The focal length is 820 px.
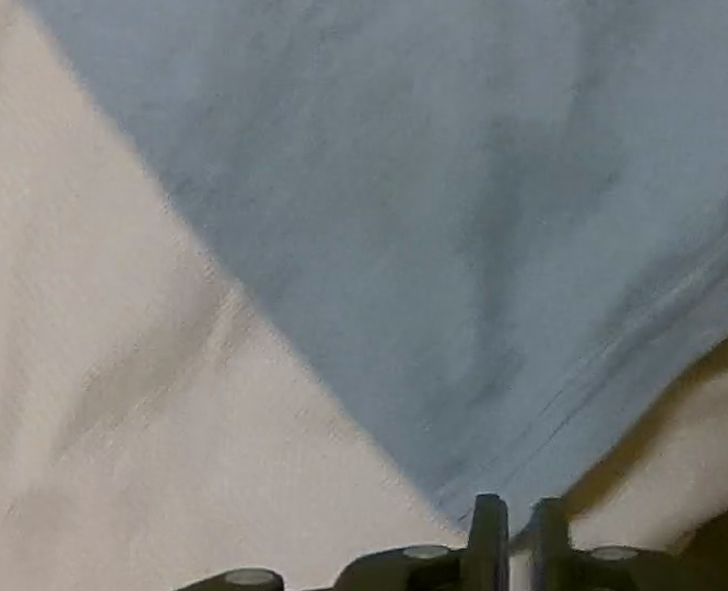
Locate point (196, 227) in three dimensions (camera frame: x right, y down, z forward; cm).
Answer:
(-4.5, -1.8, 21.6)

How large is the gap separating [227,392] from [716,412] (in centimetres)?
12.5

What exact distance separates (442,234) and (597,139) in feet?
0.151

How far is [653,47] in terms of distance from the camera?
199 millimetres

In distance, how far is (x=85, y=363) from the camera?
0.717 feet

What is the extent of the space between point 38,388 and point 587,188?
0.160 metres

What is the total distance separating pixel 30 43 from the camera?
24.7 centimetres

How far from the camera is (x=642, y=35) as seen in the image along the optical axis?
7.87 inches

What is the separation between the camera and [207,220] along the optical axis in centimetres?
21.5

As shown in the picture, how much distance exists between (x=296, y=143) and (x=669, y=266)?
10.1 centimetres

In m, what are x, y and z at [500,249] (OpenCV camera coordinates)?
(0.033, -0.011, 0.198)

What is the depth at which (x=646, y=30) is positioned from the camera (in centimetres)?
20.0

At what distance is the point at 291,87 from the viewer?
0.707 ft

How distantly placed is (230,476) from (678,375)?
11.6 centimetres

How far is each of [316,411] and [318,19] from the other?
10.6cm

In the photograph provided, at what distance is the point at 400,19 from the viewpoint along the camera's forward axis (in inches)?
8.38

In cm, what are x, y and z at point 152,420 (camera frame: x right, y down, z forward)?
(-5.7, 3.2, 21.2)

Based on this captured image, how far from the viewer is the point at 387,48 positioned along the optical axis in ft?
0.695
